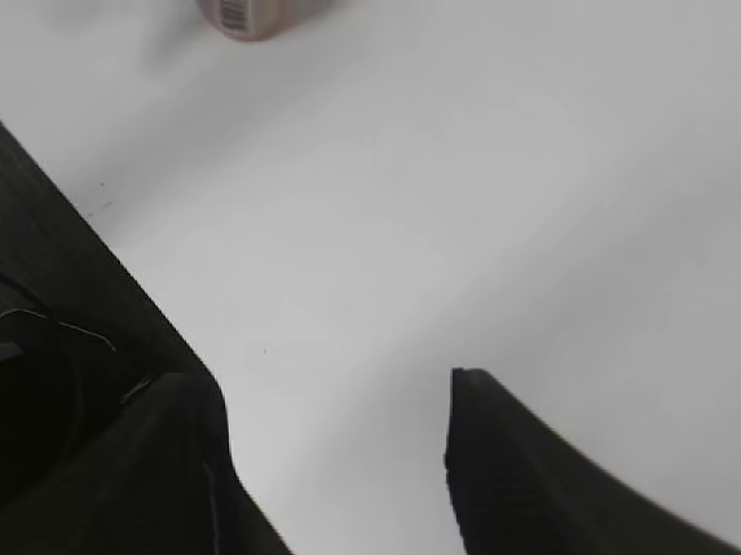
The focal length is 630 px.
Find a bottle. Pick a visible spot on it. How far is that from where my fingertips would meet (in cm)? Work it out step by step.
Where the fingertips would meet: at (324, 420), depth ≈ 12.1 cm
Bottle: at (245, 20), depth ≈ 44.0 cm
Ahead = object depth - fingertip depth = 44.0 - 12.1 = 31.9 cm
Right of the fingertips ≈ -5.8 cm
Down from the fingertips ≈ -20.9 cm
Straight-line distance = sqrt(ahead^2 + right^2 + down^2) = sqrt(31.9^2 + (-5.8)^2 + (-20.9)^2) = 38.6 cm
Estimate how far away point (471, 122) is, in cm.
43.2
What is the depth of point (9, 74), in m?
0.431
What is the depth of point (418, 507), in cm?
37.2
